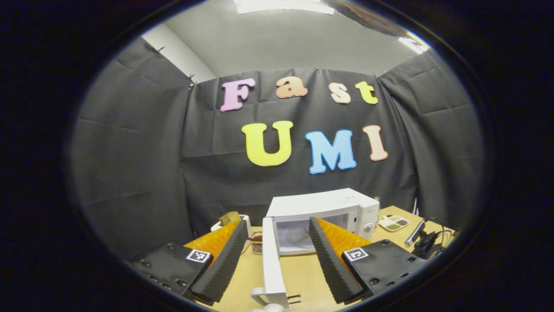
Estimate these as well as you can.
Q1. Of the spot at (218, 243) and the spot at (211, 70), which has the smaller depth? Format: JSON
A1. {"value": "spot at (218, 243)"}

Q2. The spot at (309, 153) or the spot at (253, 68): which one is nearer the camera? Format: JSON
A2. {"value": "spot at (309, 153)"}

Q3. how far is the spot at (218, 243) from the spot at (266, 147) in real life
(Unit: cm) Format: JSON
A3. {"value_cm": 85.1}

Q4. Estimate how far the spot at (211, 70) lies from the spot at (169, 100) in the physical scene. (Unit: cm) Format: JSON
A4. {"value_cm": 172.5}

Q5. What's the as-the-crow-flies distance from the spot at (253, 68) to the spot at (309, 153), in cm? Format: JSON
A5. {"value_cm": 201.2}

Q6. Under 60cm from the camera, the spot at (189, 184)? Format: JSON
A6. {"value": false}

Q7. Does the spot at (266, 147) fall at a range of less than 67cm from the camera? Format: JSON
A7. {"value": false}

